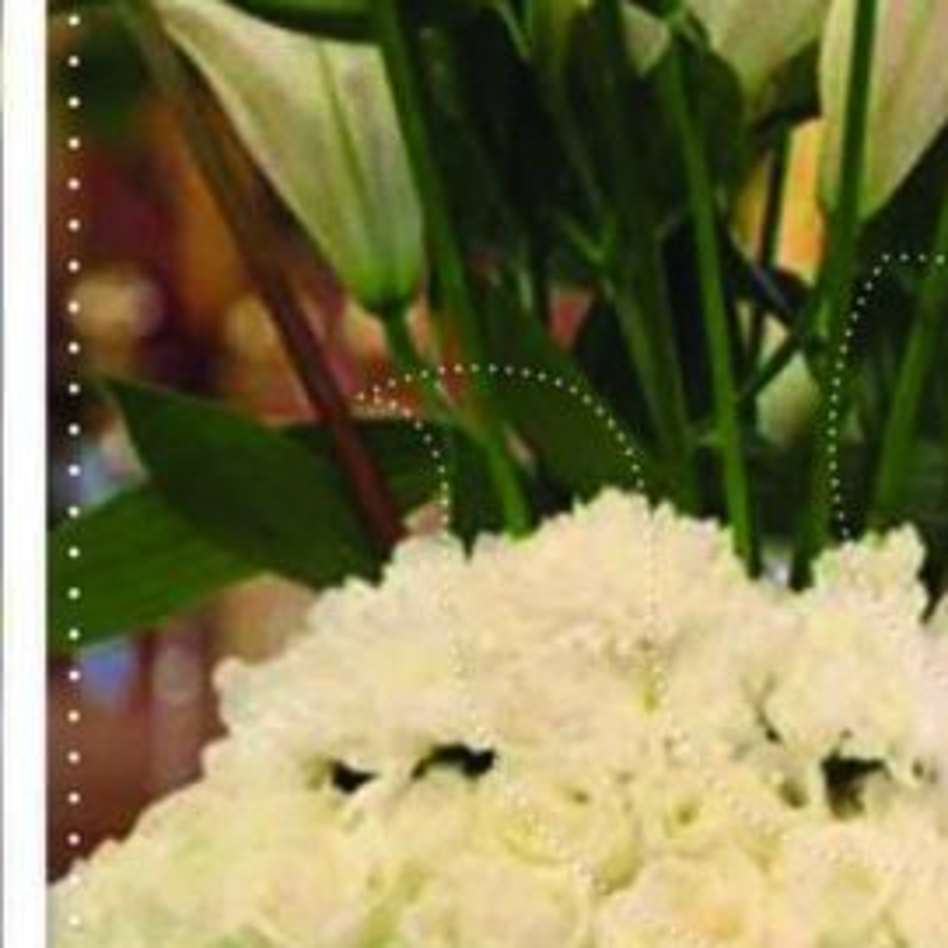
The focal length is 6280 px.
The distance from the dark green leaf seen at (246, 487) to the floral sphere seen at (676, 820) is 21 cm.
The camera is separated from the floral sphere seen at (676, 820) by 169 cm.
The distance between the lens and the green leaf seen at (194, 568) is 186 cm.
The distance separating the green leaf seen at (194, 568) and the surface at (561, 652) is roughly 18 cm.
